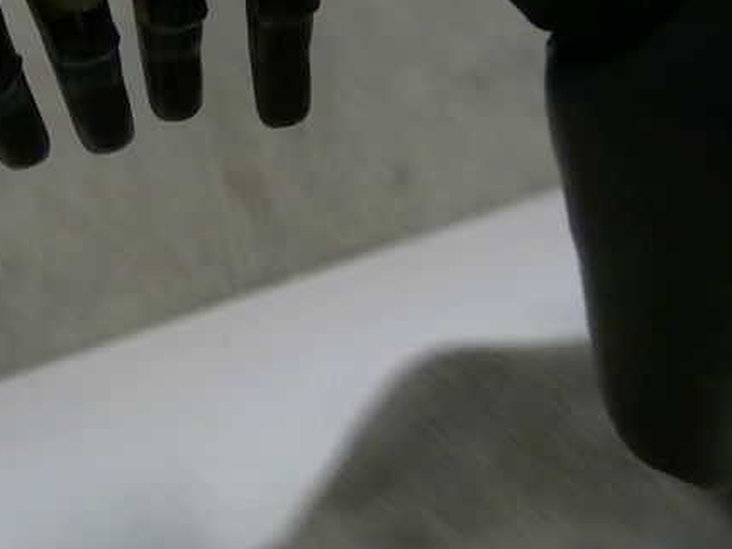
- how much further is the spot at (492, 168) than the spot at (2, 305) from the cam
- 25.5 cm
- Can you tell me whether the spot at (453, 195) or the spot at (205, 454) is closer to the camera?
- the spot at (205, 454)
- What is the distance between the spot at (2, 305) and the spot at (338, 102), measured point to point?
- 38.6 cm
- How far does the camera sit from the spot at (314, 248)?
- 72.6 cm
